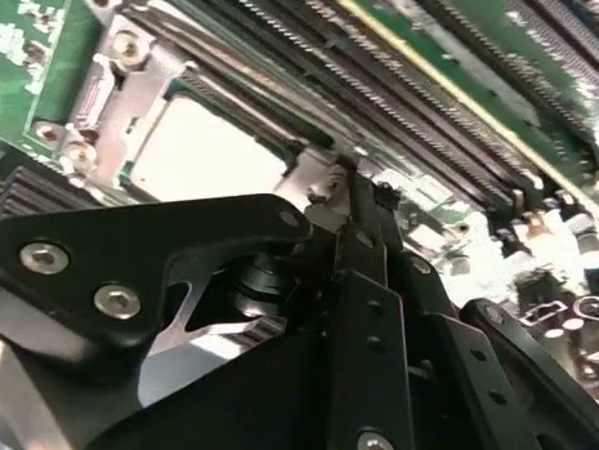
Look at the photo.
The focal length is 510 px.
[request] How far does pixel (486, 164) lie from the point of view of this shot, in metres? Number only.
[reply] 0.143
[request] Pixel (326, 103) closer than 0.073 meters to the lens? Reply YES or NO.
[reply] NO
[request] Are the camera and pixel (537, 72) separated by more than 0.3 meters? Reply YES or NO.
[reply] NO
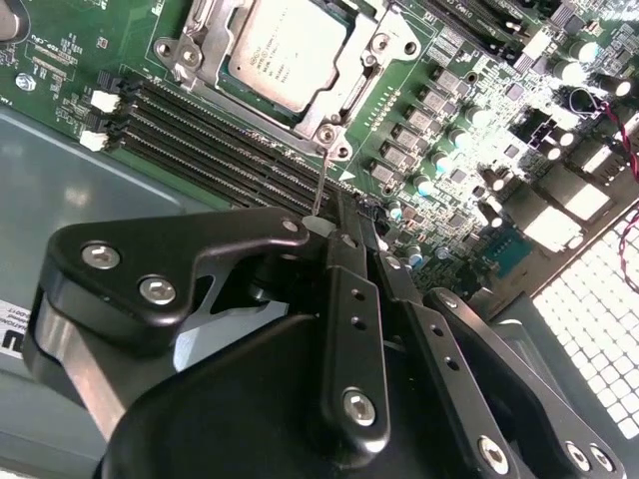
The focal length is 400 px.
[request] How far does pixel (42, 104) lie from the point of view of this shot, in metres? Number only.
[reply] 0.189
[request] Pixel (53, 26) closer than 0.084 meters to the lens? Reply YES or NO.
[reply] NO
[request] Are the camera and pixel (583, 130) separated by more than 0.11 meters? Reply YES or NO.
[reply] YES
